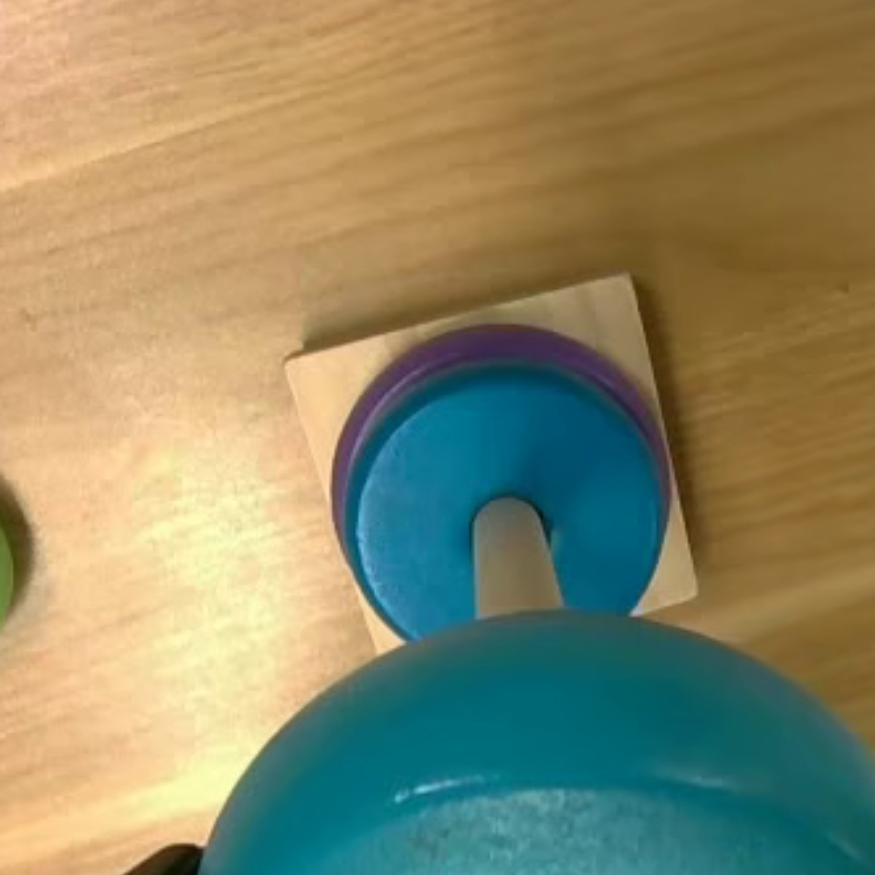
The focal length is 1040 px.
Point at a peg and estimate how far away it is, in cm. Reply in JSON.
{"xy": [515, 562], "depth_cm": 17.2}
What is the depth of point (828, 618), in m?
0.29
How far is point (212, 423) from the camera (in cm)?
25.9
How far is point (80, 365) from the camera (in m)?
0.25
